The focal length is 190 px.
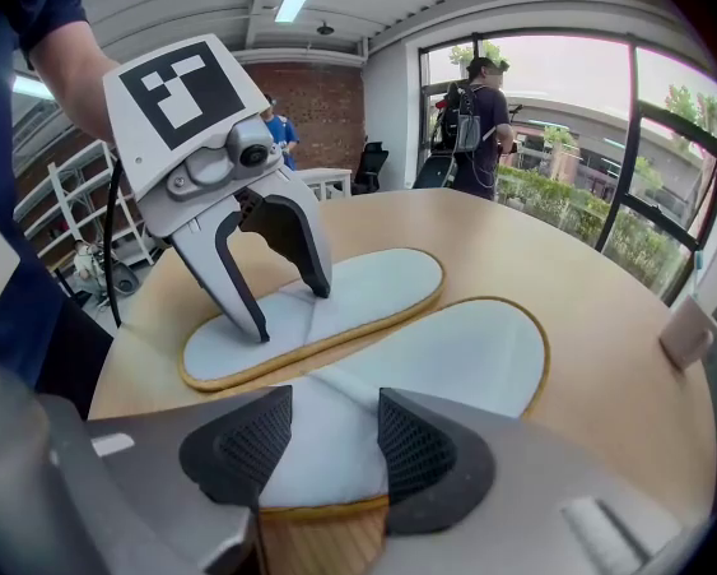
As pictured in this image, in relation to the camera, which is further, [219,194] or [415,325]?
[415,325]

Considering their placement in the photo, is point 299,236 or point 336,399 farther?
point 299,236

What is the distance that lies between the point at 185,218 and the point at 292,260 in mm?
96

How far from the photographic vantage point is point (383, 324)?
0.14m

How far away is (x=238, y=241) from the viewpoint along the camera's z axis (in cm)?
30.7

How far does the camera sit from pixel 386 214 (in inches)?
15.69

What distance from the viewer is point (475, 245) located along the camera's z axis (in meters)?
0.29

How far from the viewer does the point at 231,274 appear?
0.332 ft

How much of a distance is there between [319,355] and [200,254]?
0.333 feet

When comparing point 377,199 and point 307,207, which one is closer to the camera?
point 307,207

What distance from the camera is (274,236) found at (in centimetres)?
16.4

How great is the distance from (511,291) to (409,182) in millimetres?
3172

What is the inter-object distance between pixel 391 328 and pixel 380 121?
146.34 inches

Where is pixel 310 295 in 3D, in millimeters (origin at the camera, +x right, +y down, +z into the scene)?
(-44, 7, 171)

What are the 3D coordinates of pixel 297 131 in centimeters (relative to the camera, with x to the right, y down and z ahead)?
(-92.6, -253.1, 251.2)

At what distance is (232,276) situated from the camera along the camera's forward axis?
0.334 feet

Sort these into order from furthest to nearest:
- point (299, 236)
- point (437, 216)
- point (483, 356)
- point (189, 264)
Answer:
1. point (437, 216)
2. point (299, 236)
3. point (483, 356)
4. point (189, 264)

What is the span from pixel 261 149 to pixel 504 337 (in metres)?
0.21

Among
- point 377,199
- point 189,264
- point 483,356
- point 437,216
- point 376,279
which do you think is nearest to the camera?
point 189,264

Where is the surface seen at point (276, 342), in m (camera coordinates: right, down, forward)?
(-0.059, 0.040, 0.128)

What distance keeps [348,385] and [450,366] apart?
6.8cm

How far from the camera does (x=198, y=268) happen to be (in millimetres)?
87

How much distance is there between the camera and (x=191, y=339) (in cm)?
12.8
